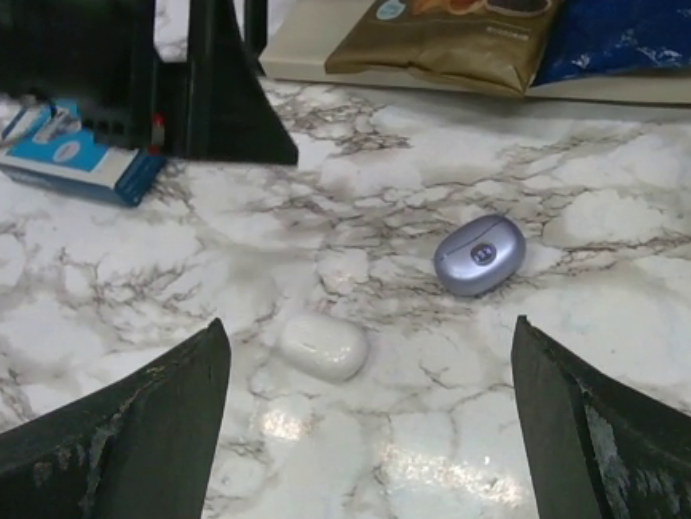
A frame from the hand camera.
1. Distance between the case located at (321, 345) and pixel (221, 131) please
17.4 cm
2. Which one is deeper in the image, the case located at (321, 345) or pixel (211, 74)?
the case located at (321, 345)
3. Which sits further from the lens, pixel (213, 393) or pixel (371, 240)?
pixel (371, 240)
